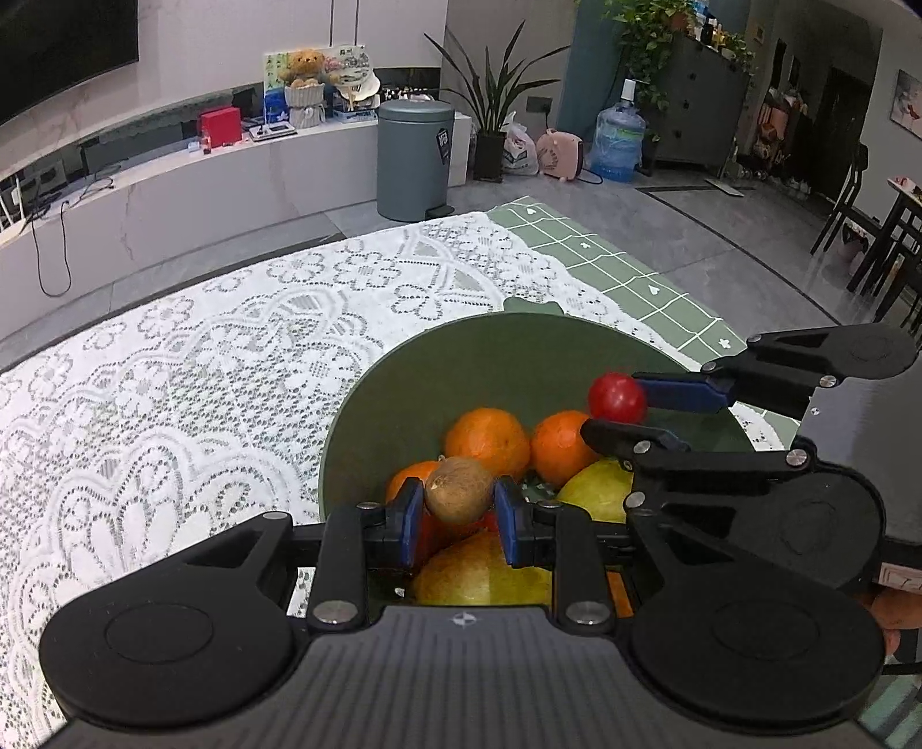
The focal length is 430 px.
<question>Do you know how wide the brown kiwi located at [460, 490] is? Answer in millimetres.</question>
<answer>I'd say 24 mm.</answer>
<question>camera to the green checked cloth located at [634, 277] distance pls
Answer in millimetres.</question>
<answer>431 mm.</answer>
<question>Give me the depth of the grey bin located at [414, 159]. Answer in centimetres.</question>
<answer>That's 121.8 cm.</answer>
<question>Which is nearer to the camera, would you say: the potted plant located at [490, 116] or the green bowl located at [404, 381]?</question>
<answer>It looks like the green bowl is nearer.</answer>
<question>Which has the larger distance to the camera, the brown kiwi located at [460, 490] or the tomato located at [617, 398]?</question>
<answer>That would be the tomato.</answer>
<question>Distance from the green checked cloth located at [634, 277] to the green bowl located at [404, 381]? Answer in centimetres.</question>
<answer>I get 33.5 cm.</answer>
